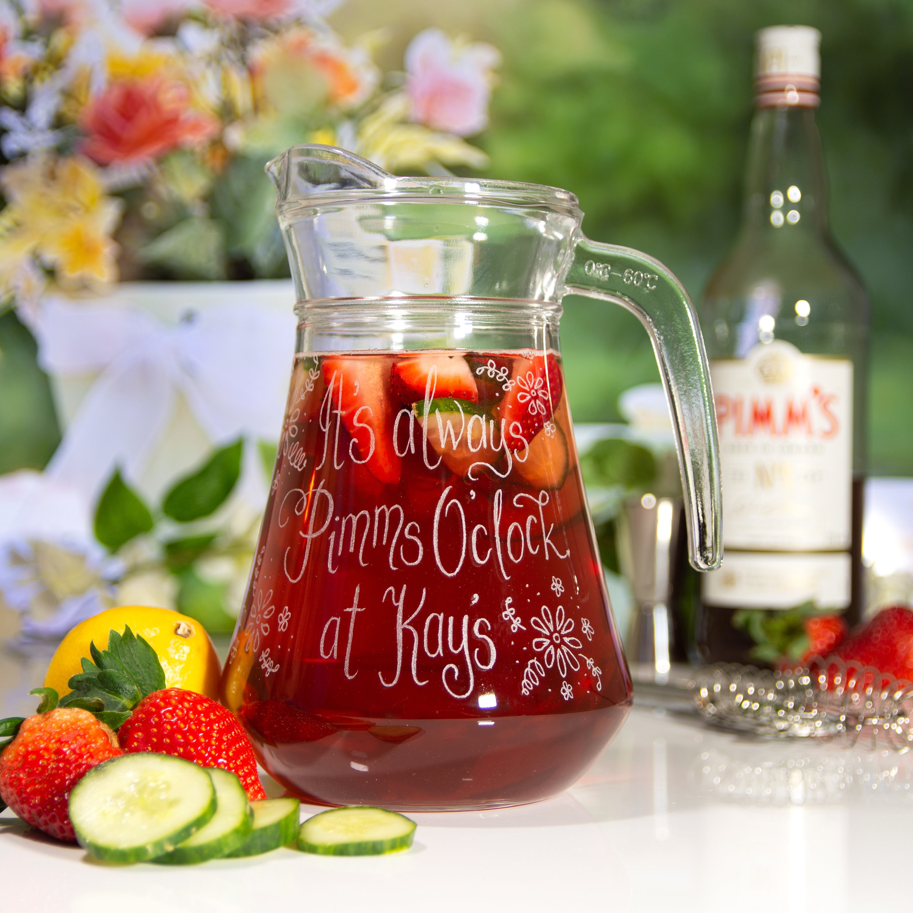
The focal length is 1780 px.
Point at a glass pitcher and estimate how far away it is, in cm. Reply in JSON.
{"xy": [446, 493], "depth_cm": 58.9}
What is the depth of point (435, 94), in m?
1.030
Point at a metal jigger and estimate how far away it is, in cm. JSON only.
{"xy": [649, 576], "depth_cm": 91.3}
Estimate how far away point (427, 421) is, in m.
0.587
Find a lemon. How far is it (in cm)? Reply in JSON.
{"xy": [160, 634], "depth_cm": 65.4}
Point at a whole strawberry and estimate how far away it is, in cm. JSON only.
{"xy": [193, 733], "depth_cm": 57.6}
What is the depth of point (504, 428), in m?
0.598
